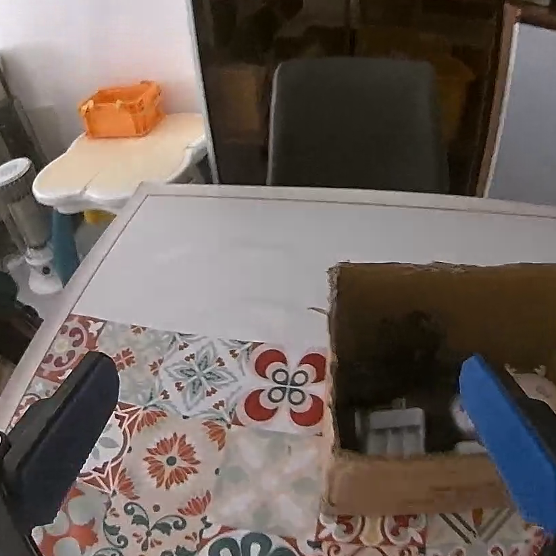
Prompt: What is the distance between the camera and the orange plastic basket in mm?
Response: Approximately 1354 mm.

